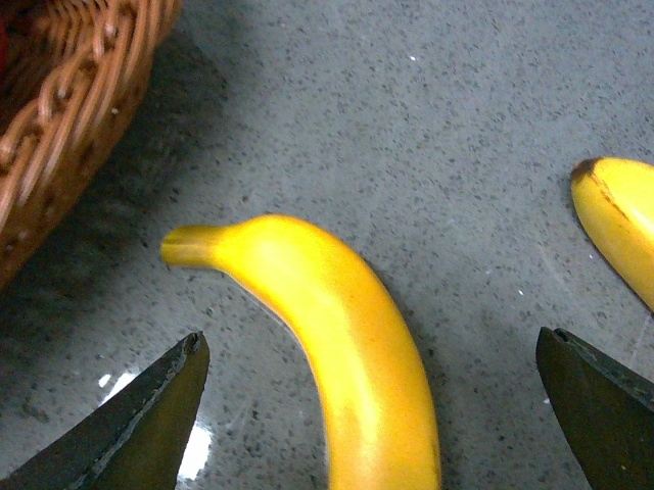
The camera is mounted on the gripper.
Prompt: How far is the surface at 389,375 to the banana near 327,317?
Response: A string stretched from the surface at 389,375 to the banana near 327,317 would measure 26 mm.

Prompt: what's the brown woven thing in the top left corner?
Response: it looks like a wicker basket.

Prompt: What's the distance from my viewpoint to the table near 460,121?
Response: The distance between the lens and the table near 460,121 is 204 mm.

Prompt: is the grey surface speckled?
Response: yes, it's speckled

Prompt: The banana near 327,317: less than 200 mm from camera? True or false?
Response: True

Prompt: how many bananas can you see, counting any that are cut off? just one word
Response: two

Prompt: Give me the range from the camera to the surface at 134,252.
Response: Measured from the camera, the surface at 134,252 is 175 mm away.

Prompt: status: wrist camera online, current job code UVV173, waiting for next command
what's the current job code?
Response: the current job code is UVV173.

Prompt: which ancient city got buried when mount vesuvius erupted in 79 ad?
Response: pompeii was buried by that eruption, along with nearby towns like herculaneum.

